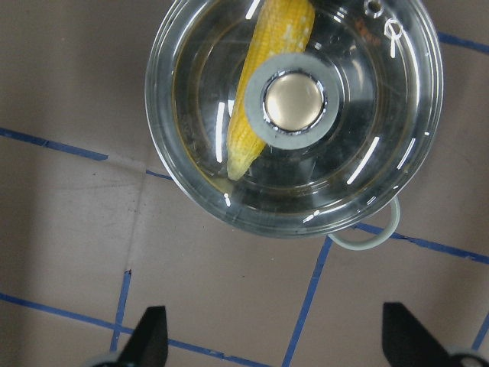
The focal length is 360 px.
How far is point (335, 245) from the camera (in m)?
0.457
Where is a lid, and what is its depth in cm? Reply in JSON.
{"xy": [328, 86], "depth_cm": 24.8}
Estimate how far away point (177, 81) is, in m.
0.315
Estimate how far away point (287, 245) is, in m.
0.461
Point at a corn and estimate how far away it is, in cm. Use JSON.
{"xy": [286, 21], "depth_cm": 31.1}
